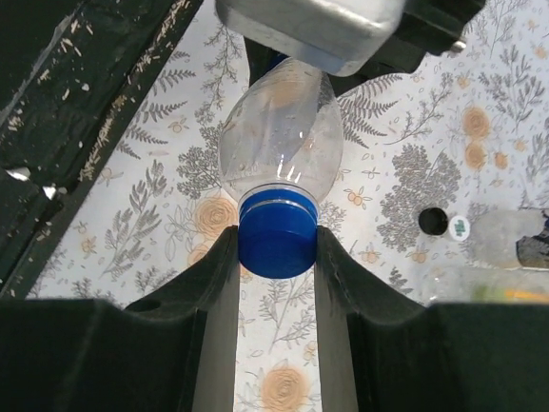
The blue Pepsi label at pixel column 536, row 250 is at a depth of 33.9 centimeters.
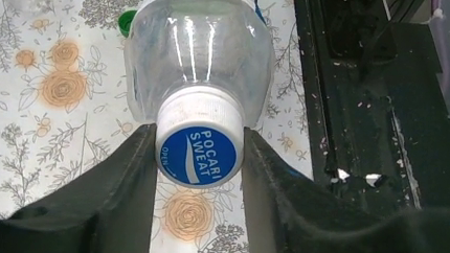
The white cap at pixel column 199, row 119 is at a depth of 12.9 centimeters.
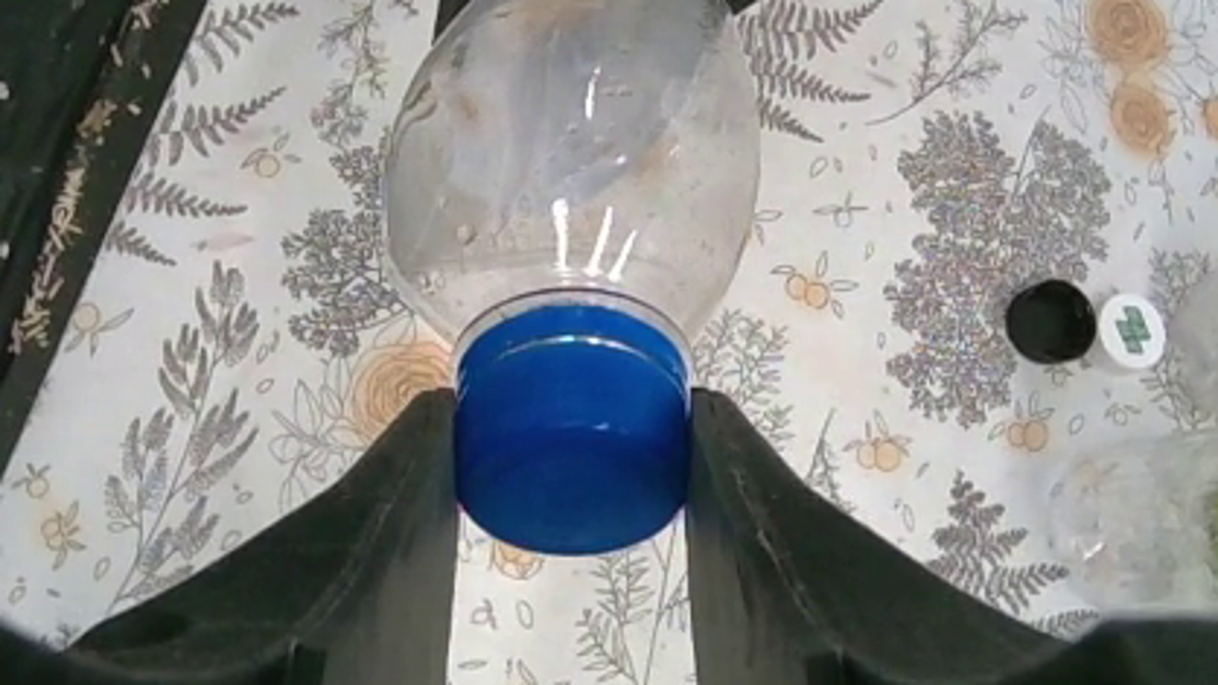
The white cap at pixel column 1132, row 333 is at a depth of 41.9 centimeters.
